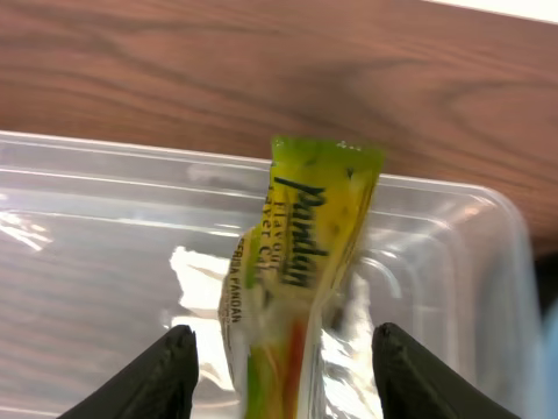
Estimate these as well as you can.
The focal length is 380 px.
Depth-wise, which is further back, the spot at (533, 122) or the paper scraps located at (198, 279)?
The spot at (533, 122)
Roughly how much farther back than the spot at (155, 370) is the spot at (481, 368) (cm)?
15.7 cm
Let me know the depth of the tub located at (48, 233). (Unit: cm)
24.5 cm
What's the camera's distance to the spot at (233, 236) (cm)?
24.6 cm
Camera distance of the spot at (185, 254) (cm)?
24.2 cm
